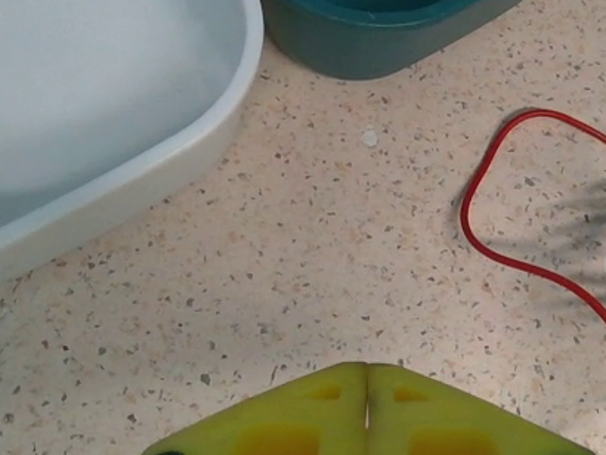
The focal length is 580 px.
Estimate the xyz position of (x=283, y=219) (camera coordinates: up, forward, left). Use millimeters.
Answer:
(4, 235, 8)

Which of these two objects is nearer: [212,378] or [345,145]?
[212,378]

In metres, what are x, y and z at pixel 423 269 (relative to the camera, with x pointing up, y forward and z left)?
(-0.017, 0.232, -0.049)

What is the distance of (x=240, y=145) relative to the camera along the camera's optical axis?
243mm

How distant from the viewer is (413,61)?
0.240m

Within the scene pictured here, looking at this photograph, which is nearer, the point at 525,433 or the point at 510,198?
the point at 525,433

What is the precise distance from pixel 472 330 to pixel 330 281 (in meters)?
0.060

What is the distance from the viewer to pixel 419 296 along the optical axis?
0.752 ft

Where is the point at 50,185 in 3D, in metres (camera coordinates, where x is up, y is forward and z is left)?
(0.017, 0.233, 0.097)

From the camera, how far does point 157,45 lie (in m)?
0.249

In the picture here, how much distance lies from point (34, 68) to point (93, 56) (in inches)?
0.94

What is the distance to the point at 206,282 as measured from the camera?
0.228m

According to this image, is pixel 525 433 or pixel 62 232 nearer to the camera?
pixel 525 433

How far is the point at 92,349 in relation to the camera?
220 mm

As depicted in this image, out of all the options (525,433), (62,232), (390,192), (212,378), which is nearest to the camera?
(525,433)

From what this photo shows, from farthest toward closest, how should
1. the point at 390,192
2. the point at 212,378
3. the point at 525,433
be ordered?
the point at 390,192 > the point at 212,378 > the point at 525,433

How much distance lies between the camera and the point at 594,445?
217mm

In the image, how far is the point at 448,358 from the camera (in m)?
0.223

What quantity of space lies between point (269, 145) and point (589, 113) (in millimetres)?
148

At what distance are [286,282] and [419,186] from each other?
6.9cm

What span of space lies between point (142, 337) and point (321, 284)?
69 mm

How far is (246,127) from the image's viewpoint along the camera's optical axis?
9.63 inches

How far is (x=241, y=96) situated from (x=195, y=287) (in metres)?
0.083
